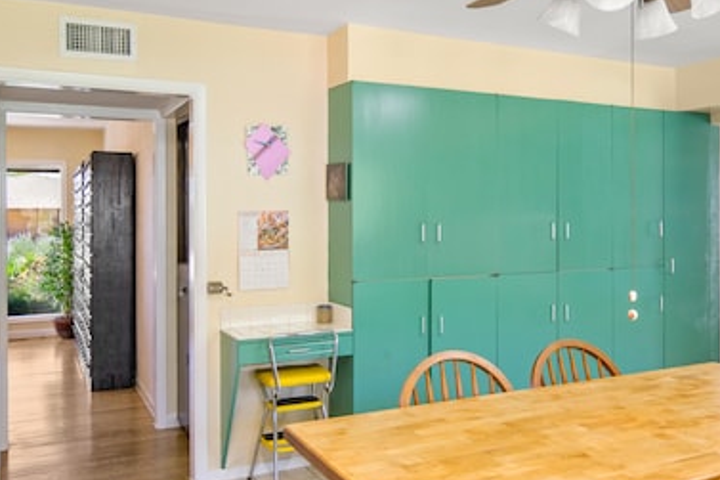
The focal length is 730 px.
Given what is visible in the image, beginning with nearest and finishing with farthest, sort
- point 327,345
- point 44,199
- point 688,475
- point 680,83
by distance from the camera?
point 688,475
point 327,345
point 680,83
point 44,199

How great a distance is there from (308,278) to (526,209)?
4.42ft

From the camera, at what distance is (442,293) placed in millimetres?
4057

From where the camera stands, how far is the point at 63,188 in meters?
9.48

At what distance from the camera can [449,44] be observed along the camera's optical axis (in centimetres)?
423

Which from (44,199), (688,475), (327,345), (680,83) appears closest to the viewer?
(688,475)

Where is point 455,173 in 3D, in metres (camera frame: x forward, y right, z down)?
(4.11, 0.55, -0.38)

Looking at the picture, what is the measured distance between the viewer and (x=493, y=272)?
4.20 metres

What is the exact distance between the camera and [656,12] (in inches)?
79.7

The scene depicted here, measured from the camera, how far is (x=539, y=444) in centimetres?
195

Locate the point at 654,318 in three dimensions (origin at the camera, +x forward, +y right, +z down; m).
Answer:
(4.67, 1.96, 0.52)

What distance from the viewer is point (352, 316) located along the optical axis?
3.92 metres

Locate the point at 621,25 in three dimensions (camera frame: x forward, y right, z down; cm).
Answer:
(381, 142, -116)

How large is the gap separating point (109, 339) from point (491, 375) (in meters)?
4.46

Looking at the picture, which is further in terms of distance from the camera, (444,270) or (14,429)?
(14,429)

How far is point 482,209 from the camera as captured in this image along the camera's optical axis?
4178 mm

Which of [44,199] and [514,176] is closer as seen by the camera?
[514,176]

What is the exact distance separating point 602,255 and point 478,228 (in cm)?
93

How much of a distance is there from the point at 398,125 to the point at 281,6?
0.85 metres

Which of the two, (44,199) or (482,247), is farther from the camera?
(44,199)

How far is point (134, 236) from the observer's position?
21.0 ft

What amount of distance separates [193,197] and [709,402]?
2.75 meters

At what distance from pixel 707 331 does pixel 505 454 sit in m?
3.70
